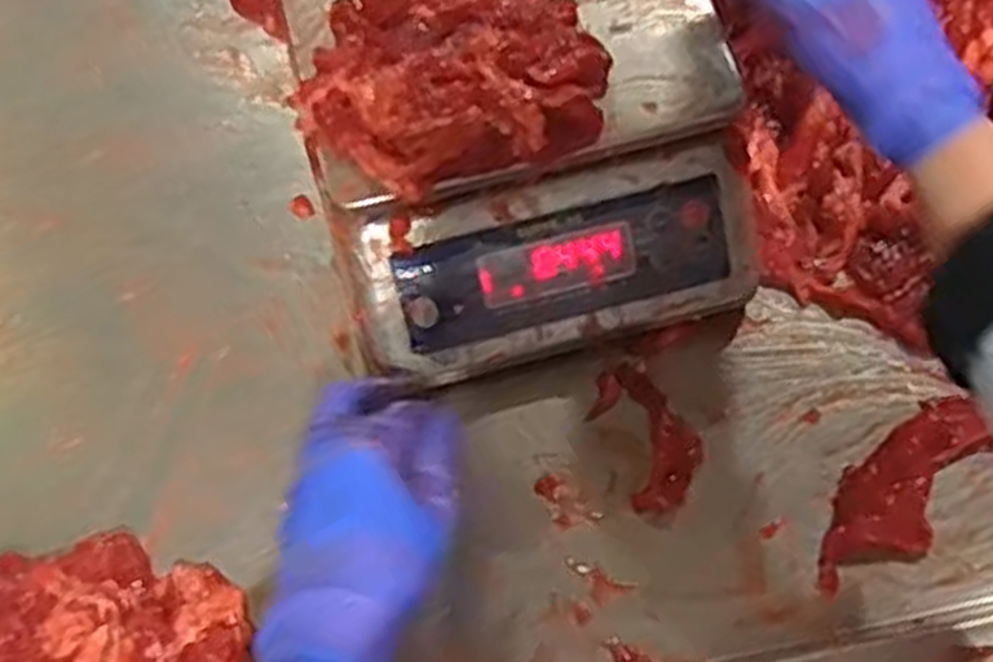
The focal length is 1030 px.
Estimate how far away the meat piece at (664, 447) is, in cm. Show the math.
Edge pixels: (609, 368), (679, 508)
True size ~ 8.8 cm
Size in pixels = sqrt((679 - 609)**2 + (508 - 368)**2) = 157 px
Depth = focal length * true size / size in pixels = 1030 * 8.8 / 157 = 57.7 cm
